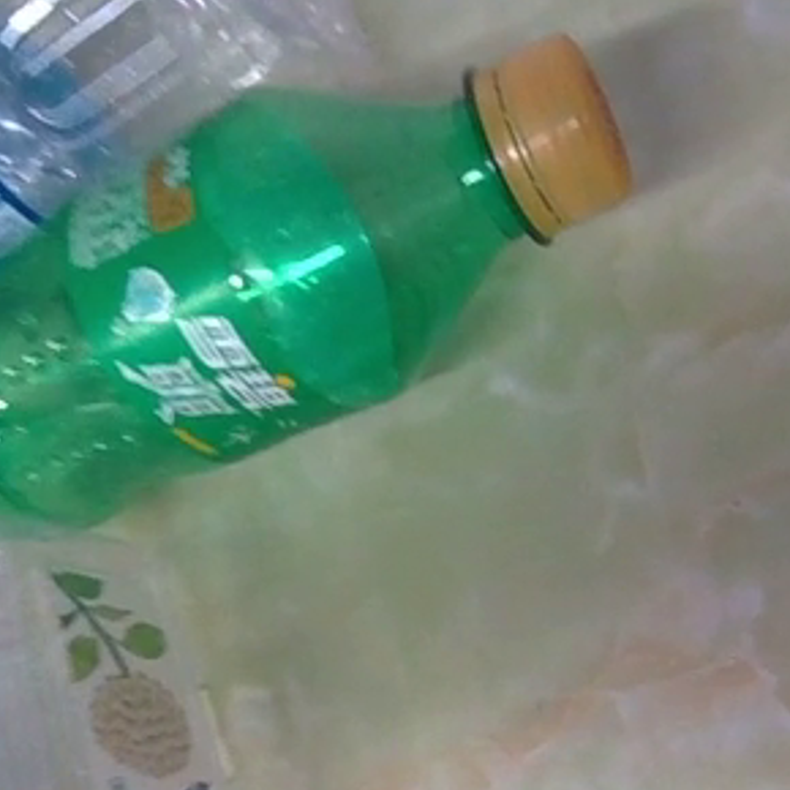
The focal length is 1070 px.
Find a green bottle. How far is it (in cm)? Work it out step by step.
Pixel: (251, 290)
Edge pixels: (165, 154), (316, 422)
Span in the image = √((316 - 165)² + (422 - 154)²) = 308 px
Real span ≈ 5.2 cm
Depth = focal length · real span / span in the image = 1070 · 5.2 / 308 = 18.1 cm
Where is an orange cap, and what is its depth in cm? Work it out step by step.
Pixel: (543, 107)
Edge pixels: (515, 54), (591, 214)
Span in the image = √((591 - 515)² + (214 - 54)²) = 177 px
Real span ≈ 2.9 cm
Depth = focal length · real span / span in the image = 1070 · 2.9 / 177 = 17.5 cm
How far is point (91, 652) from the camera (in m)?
0.20
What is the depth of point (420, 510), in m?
0.22
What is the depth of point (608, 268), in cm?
21.1
